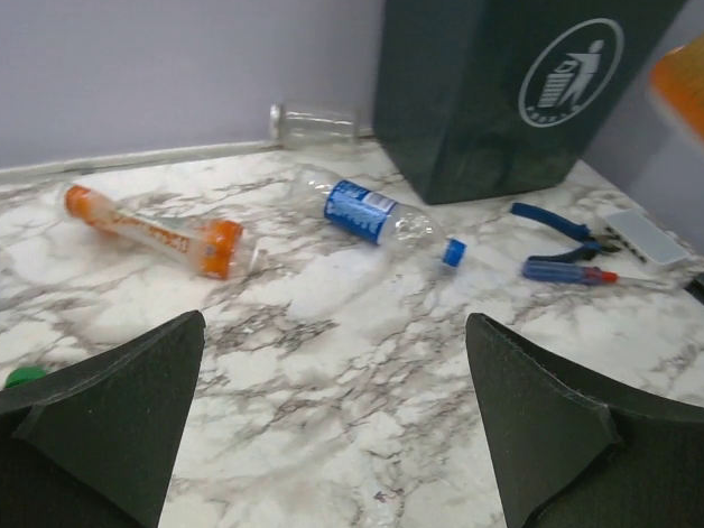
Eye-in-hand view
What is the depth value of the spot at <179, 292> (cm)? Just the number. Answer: 46.0
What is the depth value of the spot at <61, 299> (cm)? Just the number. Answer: 43.4
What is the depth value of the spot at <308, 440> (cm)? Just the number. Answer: 37.1
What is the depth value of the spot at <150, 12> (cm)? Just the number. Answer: 51.6
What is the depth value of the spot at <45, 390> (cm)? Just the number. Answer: 8.3
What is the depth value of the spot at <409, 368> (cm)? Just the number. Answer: 43.3
